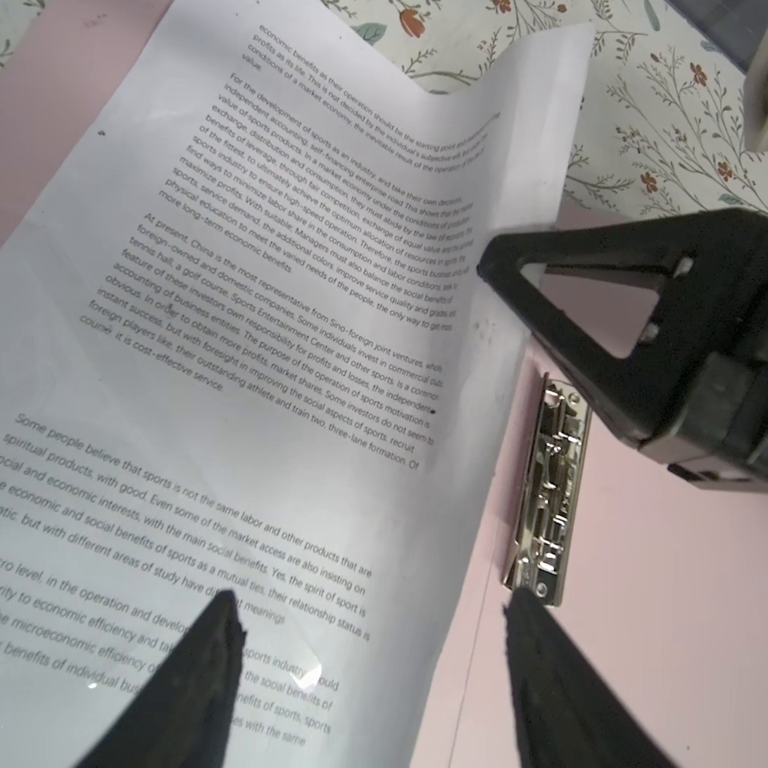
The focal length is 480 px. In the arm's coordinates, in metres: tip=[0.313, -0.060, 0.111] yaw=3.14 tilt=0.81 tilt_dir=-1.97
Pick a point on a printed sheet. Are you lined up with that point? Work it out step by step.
Printed sheet: at (208, 362)
Going straight down, the gripper lands at: (270, 556)
Gap right in the picture: about -0.028 m
Gap up in the picture: about 0.069 m
Picture right, in the arm's axes = (cos(yaw), sin(yaw)) = (cos(3.14), sin(3.14)) = (-1.000, 0.002)
Picture up, in the arm's axes = (-sin(yaw), cos(yaw)) = (-0.002, -1.000)
Move = gap right * picture right + gap up * picture up = -0.028 * (-1.000, 0.002) + 0.069 * (-0.002, -1.000) = (0.028, -0.069) m
Goal = tip + move = (0.313, -0.060) + (0.028, -0.069) = (0.341, -0.129) m
Distance to move = sqrt(0.028^2 + (-0.069)^2) = 0.074 m
Lined up (within 0.02 m)? 0.074 >= 0.02, so no
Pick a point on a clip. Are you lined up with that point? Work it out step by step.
Clip: at (548, 494)
Going straight down, the gripper lands at: (270, 556)
Gap right in the picture: about 0.128 m
Gap up in the picture: about 0.020 m
Picture right, in the arm's axes = (cos(yaw), sin(yaw)) = (cos(3.14), sin(3.14)) = (-1.000, 0.002)
Picture up, in the arm's axes = (-sin(yaw), cos(yaw)) = (-0.002, -1.000)
Move = gap right * picture right + gap up * picture up = 0.128 * (-1.000, 0.002) + 0.020 * (-0.002, -1.000) = (-0.128, -0.020) m
Goal = tip + move = (0.313, -0.060) + (-0.128, -0.020) = (0.185, -0.080) m
Distance to move = sqrt((-0.128)^2 + (-0.020)^2) = 0.130 m
Lined up (within 0.02 m)? 0.130 >= 0.02, so no
